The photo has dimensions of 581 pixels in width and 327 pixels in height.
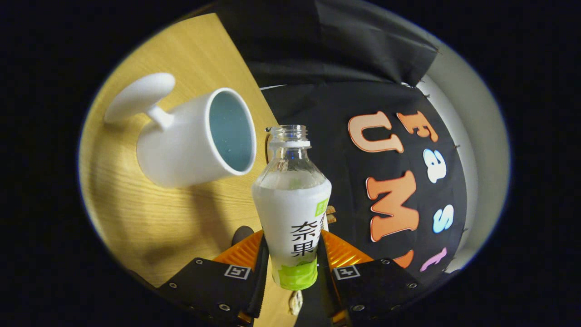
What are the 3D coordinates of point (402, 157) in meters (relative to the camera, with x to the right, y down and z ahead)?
(0.515, -0.066, 0.570)

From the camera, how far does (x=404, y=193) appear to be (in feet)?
1.695

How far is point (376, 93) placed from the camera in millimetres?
703

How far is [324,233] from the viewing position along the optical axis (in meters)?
0.122

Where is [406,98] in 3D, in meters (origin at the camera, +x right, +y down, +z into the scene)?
(0.772, -0.554, 0.677)

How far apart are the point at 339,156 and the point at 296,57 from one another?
655 mm

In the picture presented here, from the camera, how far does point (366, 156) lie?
0.594m

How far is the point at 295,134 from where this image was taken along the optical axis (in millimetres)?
89

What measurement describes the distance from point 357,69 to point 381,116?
14.92 inches

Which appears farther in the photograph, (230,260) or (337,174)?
(337,174)

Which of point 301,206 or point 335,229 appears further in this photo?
point 335,229

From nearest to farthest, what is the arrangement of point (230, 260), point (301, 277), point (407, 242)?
1. point (230, 260)
2. point (301, 277)
3. point (407, 242)

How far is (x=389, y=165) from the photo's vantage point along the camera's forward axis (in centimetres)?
56.8

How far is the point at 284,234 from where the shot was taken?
0.303ft

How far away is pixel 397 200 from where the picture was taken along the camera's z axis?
0.514 metres

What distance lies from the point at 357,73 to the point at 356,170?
71.0 cm

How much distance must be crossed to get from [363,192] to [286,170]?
55.1 cm

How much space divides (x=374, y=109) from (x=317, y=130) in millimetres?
372

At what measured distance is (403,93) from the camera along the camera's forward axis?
69.2 centimetres

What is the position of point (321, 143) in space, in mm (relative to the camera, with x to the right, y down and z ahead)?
(122, -130, 640)

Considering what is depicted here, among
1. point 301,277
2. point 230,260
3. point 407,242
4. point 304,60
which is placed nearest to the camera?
point 230,260

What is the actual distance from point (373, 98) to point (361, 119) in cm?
22.9
